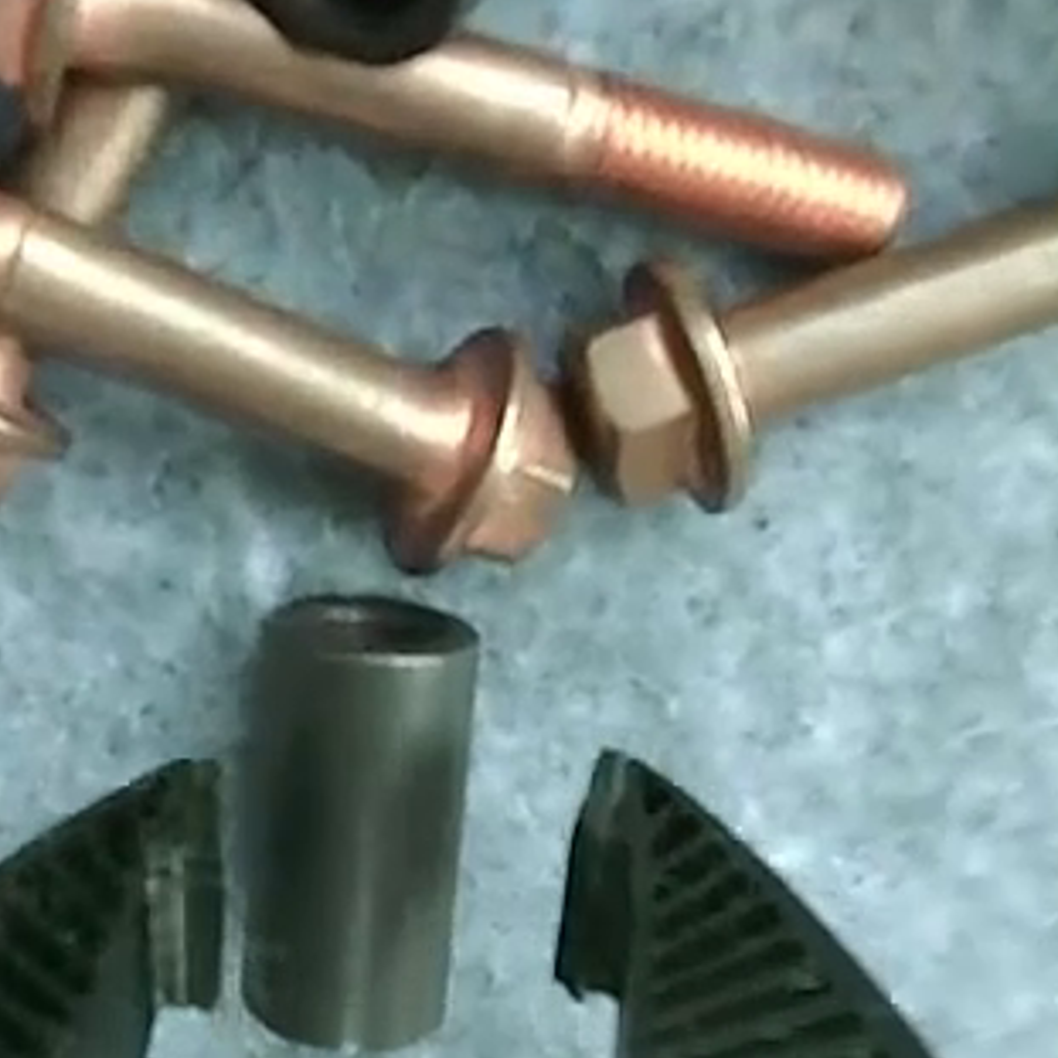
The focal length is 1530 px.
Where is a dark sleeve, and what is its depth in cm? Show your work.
Location: (362, 824)
Opposite edges: (323, 1044), (368, 598)
Apparent size = √((368 - 323)² + (1044 - 598)²) = 448 px
Physical size ≈ 3.7 cm
Depth = focal length · physical size / apparent size = 1530 · 3.7 / 448 = 12.6 cm
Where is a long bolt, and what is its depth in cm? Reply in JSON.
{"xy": [59, 270], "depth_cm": 11.0}
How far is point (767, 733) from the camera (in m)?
0.135
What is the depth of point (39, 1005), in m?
0.097
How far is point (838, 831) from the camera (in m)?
0.137
